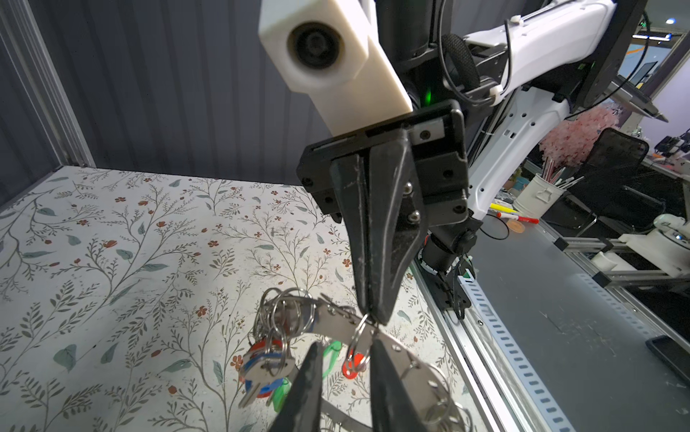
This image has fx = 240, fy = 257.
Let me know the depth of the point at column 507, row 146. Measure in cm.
38.2

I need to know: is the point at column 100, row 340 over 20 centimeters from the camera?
yes

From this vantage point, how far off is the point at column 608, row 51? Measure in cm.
28.9

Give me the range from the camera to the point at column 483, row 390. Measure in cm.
35.1

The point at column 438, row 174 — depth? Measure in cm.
15.0

